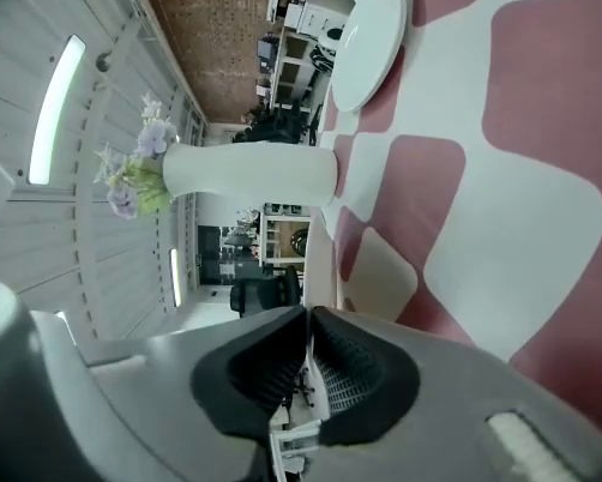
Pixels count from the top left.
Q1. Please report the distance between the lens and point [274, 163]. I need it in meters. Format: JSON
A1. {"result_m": 0.21}

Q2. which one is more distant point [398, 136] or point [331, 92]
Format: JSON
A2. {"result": "point [331, 92]"}

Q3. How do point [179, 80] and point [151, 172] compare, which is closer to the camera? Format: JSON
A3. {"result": "point [151, 172]"}

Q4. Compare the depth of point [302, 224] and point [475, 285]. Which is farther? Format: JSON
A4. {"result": "point [302, 224]"}

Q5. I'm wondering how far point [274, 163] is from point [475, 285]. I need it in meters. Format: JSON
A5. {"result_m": 0.22}

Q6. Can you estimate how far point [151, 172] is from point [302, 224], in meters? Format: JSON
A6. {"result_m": 1.92}

